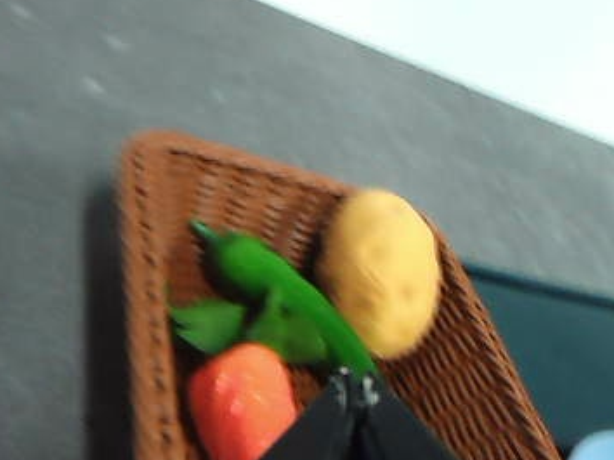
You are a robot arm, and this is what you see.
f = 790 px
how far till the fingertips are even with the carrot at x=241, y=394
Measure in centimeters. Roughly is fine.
Roughly 16 cm
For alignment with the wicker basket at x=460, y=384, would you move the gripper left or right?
Right
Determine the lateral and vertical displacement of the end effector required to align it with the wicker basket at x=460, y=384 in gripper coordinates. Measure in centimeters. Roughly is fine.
Right 5 cm, then down 14 cm
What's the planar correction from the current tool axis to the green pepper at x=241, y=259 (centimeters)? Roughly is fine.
Left 6 cm, then down 7 cm
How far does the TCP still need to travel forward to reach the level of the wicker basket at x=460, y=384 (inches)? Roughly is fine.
Roughly 10 in
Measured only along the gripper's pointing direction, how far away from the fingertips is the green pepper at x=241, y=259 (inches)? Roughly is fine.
Roughly 10 in
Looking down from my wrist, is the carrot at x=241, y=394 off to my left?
Yep
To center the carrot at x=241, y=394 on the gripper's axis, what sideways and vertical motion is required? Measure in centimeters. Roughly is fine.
Left 5 cm, then down 9 cm
